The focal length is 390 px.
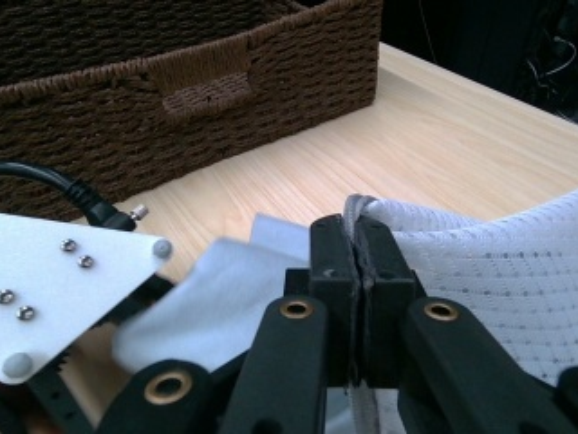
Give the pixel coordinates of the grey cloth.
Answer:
(223, 290)

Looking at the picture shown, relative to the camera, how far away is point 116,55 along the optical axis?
0.514m

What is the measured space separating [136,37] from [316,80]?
0.273 meters

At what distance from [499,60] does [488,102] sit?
1088mm

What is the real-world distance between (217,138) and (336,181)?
0.395 feet

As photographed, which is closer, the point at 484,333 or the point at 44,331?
the point at 484,333

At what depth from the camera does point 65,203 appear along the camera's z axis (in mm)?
334

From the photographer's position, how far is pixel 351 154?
1.258 ft

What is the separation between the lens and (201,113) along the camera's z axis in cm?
34.9

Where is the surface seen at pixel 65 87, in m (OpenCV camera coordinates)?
(-0.155, -0.090, 0.280)

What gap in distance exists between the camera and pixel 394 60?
0.528 meters

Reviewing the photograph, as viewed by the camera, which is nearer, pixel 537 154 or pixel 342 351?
pixel 342 351

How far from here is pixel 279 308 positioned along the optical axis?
0.071 meters

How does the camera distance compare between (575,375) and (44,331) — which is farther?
(44,331)

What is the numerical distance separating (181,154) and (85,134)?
0.082m

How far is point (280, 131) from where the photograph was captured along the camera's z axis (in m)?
0.405

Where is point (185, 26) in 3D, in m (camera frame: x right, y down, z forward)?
(-0.140, -0.258, 0.536)

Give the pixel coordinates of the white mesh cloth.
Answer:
[512, 272]

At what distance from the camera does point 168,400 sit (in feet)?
0.174
